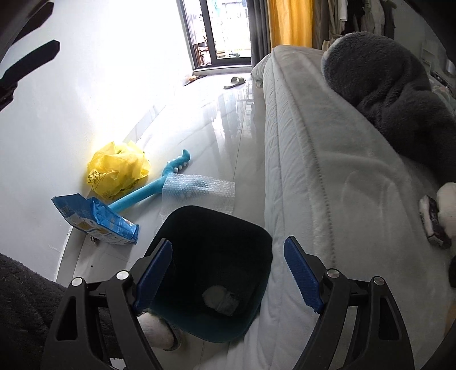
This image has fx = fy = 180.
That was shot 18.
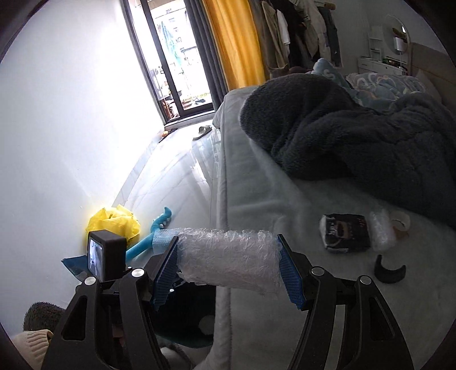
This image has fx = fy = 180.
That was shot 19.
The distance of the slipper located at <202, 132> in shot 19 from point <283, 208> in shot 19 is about 62.0 in.
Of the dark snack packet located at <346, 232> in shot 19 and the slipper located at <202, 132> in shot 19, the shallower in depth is the dark snack packet.
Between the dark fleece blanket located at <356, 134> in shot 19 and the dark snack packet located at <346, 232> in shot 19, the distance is 5.6 in.
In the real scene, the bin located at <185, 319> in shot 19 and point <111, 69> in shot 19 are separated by 74.2 in, point to point.
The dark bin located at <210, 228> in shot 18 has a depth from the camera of 14.7 in.
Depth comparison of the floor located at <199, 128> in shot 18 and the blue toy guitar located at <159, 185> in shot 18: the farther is the floor.
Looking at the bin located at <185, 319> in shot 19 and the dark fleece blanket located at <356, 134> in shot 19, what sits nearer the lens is the dark fleece blanket.
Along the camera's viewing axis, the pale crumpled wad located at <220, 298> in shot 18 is 17.4 in out.
